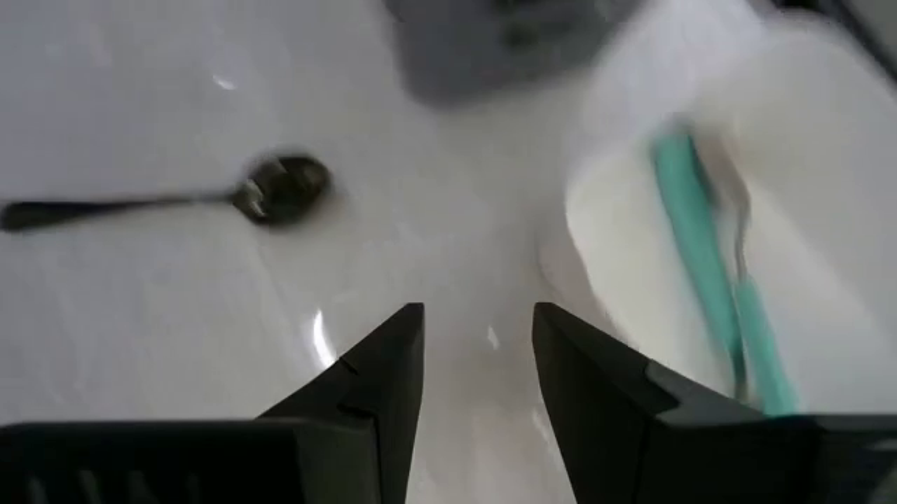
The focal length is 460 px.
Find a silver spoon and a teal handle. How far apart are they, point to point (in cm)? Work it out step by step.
Silver spoon: at (282, 189), depth ≈ 22.8 cm
Teal handle: at (677, 165), depth ≈ 23.6 cm
Offset in the image plane ≈ 20.2 cm
Depth offset = 23.6 - 22.8 = 0.8 cm
Straight-line distance = √(offset in the image plane² + depth offset²) = √(20.2² + 0.8²) = 20.2 cm
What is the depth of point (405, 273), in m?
0.235
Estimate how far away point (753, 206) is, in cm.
24.7
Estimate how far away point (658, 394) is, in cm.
6.5
